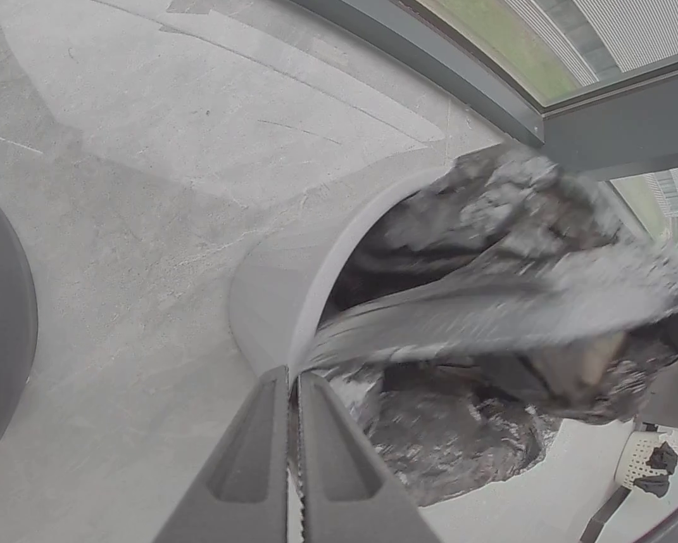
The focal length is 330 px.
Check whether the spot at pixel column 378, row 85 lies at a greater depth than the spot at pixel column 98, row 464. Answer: Yes
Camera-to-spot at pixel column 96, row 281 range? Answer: Roughly 280 mm
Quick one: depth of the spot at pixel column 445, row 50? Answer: Roughly 447 mm
